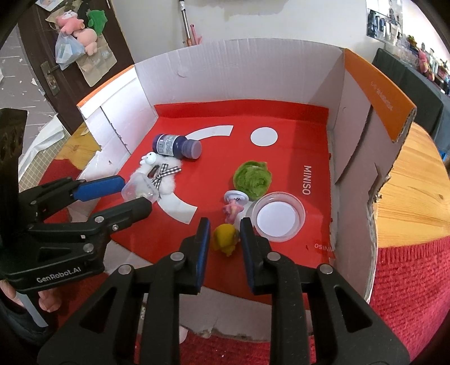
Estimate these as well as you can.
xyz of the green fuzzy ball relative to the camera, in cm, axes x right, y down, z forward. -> [2.3, 0.0, 13.6]
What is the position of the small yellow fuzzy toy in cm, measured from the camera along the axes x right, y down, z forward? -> [0.2, 3.8, 11.8]
